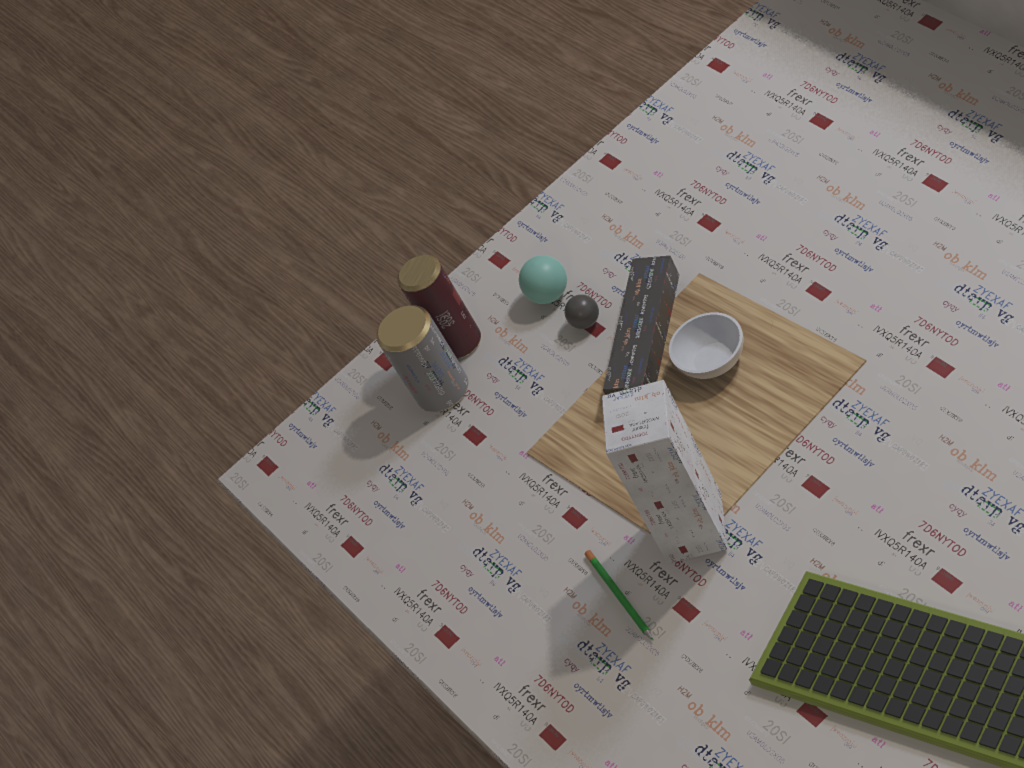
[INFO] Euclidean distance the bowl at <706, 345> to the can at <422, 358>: 0.32 meters.
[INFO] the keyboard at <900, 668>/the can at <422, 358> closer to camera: The keyboard.
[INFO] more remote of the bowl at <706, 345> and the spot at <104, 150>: The spot at <104, 150>.
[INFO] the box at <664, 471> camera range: 2.04 meters.
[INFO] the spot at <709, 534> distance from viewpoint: 2.12 meters.
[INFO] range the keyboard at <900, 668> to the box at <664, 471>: 0.29 meters.
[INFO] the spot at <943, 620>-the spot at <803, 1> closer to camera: The spot at <943, 620>.
